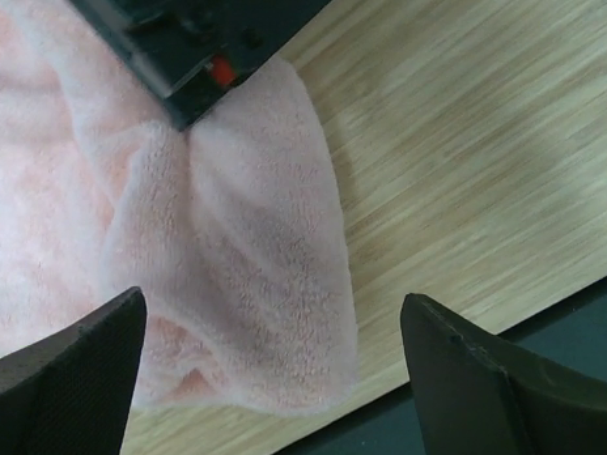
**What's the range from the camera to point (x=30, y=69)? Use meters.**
0.211 metres.

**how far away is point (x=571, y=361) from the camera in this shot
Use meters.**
0.192 metres.

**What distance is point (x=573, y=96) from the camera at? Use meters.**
0.180 metres.

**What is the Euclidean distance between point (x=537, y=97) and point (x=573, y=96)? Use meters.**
0.012 metres.

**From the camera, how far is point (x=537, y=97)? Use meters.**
0.183 metres.

